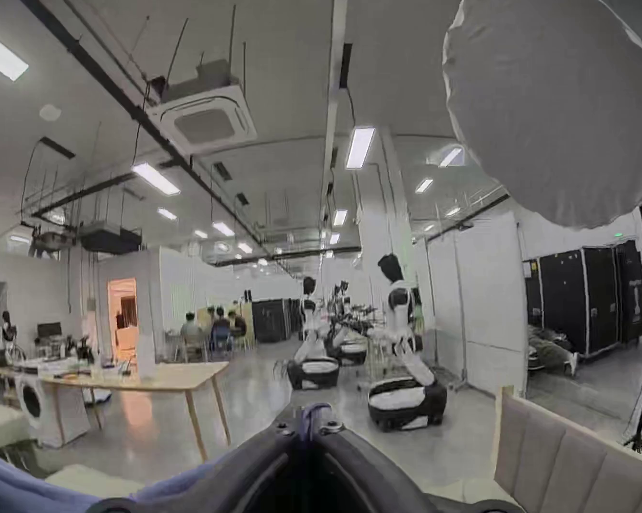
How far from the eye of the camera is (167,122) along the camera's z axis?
2.50 m

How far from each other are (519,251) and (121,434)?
4291 millimetres

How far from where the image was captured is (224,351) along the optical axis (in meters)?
6.44

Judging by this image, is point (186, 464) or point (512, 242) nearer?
point (186, 464)

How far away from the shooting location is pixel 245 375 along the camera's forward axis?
4.60m

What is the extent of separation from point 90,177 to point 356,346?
776.2 centimetres

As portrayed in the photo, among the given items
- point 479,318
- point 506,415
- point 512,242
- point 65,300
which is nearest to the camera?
point 506,415

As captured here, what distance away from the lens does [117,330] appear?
6058 millimetres

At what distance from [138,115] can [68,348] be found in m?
4.06

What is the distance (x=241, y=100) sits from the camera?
249.5 centimetres

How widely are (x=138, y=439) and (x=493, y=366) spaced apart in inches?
145.28

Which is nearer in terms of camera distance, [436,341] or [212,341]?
[436,341]

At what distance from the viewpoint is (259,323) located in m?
7.87

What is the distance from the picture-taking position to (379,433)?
196.9 centimetres

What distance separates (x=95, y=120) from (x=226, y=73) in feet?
12.73

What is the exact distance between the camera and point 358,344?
4.74m

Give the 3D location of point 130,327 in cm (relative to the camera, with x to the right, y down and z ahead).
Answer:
(-523.0, 180.2, 608.2)

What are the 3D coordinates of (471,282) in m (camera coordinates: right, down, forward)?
(1.647, 0.235, 2.692)

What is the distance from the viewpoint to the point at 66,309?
521.9cm

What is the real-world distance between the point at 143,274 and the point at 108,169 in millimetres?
3005

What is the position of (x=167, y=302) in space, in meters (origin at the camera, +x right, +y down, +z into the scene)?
(-4.066, 1.136, 6.417)

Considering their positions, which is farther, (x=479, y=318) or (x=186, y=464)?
(x=479, y=318)

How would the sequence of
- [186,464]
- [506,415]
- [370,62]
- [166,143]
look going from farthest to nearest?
[370,62]
[166,143]
[186,464]
[506,415]
